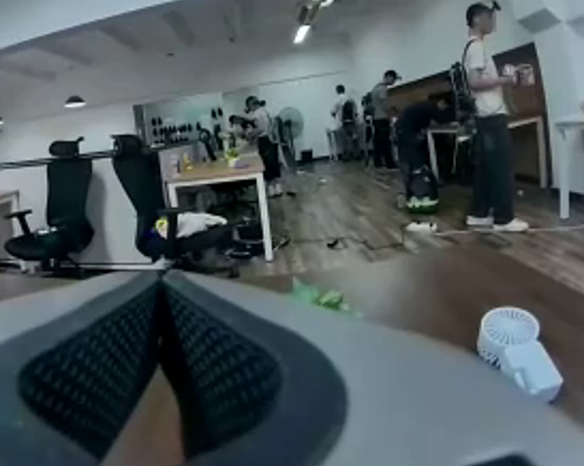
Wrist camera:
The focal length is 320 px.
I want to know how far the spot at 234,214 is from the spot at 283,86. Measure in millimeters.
Estimated: 2508 mm.
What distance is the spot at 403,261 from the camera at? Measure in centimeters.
Depth: 73.3 cm.
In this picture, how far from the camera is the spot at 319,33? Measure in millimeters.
It's 4697 mm away.
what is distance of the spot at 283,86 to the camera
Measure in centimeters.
The camera is 505.2 cm from the spot at 283,86.
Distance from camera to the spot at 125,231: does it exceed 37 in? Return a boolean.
True
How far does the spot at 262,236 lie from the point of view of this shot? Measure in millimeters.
Approximately 2957 mm.
